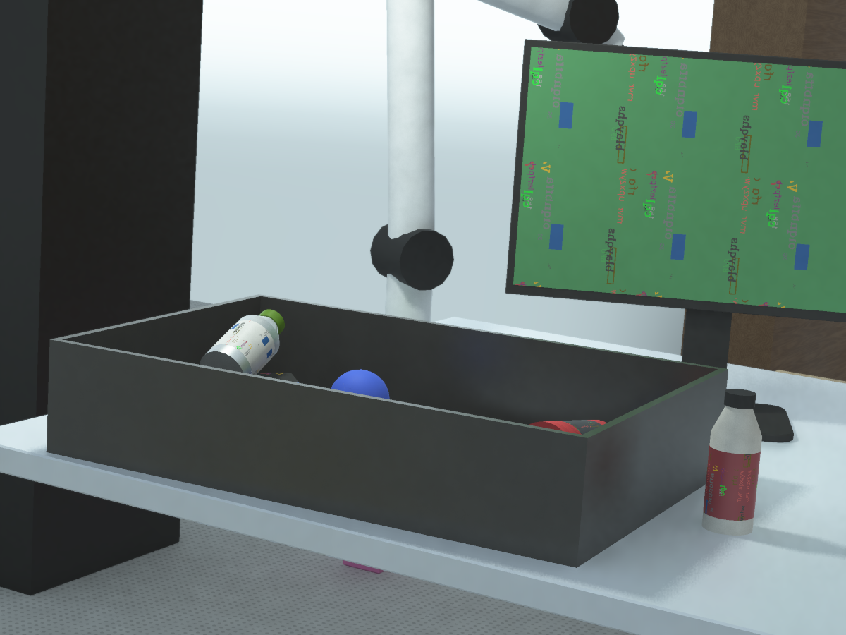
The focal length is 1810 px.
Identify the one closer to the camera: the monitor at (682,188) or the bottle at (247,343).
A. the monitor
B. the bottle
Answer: B
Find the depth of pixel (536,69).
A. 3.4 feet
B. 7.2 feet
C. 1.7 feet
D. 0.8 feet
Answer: B
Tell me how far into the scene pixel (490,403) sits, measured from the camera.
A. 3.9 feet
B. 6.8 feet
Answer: B
